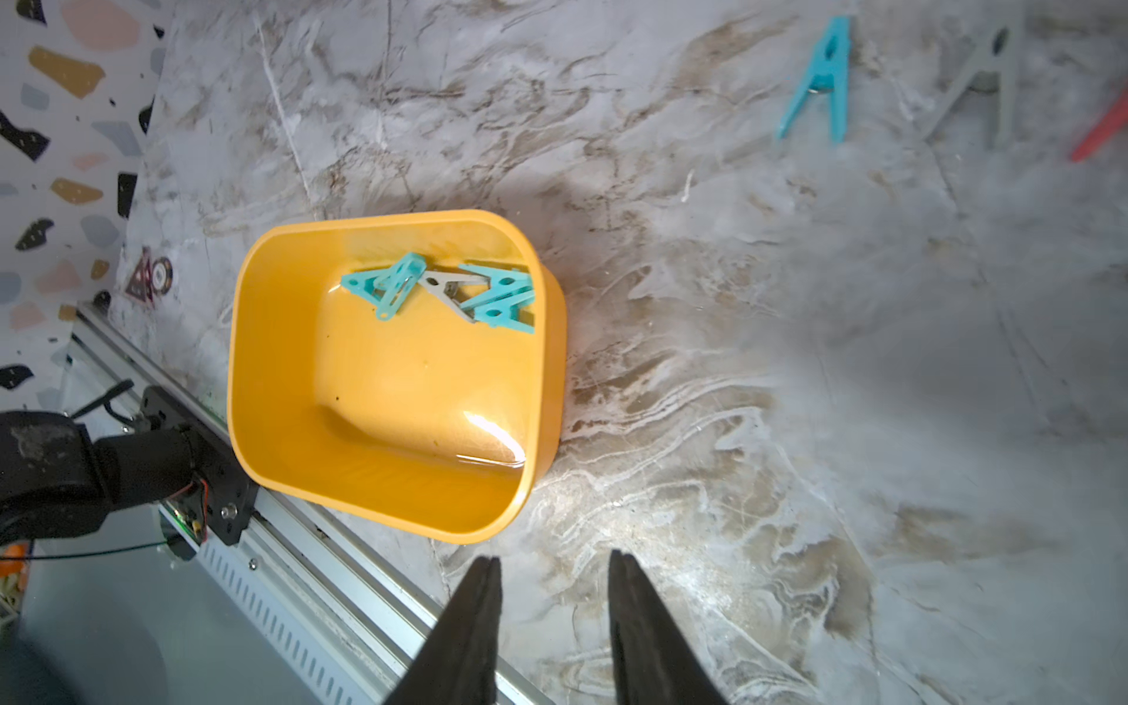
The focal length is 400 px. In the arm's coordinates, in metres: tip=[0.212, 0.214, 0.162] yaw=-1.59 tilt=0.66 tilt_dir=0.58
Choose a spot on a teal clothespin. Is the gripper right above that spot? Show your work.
Teal clothespin: at (828, 71)
Where the gripper would land: (661, 462)
Error right in the picture ~ 0.085 m
Error up in the picture ~ 0.186 m
Picture right, in the arm's axes = (cos(yaw), sin(yaw)) = (cos(-1.59), sin(-1.59)) = (-0.019, -1.000)
Picture up, in the arm's axes = (-sin(yaw), cos(yaw)) = (1.000, -0.019)
Move = error right * picture right + error up * picture up = 0.085 * (-0.019, -1.000) + 0.186 * (1.000, -0.019) = (0.184, -0.089) m
New position = tip + move = (0.212, 0.214) + (0.184, -0.089) = (0.396, 0.125) m
Length of the move = sqrt(0.184**2 + (-0.089)**2) = 0.204 m
Lined up (within 0.02 m)? 0.204 >= 0.02, so no
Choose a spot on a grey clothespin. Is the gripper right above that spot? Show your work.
Grey clothespin: at (996, 54)
Where the gripper would land: (661, 462)
Error right in the picture ~ 0.146 m
Error up in the picture ~ 0.176 m
Picture right, in the arm's axes = (cos(yaw), sin(yaw)) = (cos(-1.59), sin(-1.59)) = (-0.019, -1.000)
Picture up, in the arm's axes = (-sin(yaw), cos(yaw)) = (1.000, -0.019)
Move = error right * picture right + error up * picture up = 0.146 * (-0.019, -1.000) + 0.176 * (1.000, -0.019) = (0.173, -0.149) m
New position = tip + move = (0.212, 0.214) + (0.173, -0.149) = (0.385, 0.065) m
Length of the move = sqrt(0.173**2 + (-0.149)**2) = 0.228 m
Lined up (within 0.02 m)? 0.228 >= 0.02, so no
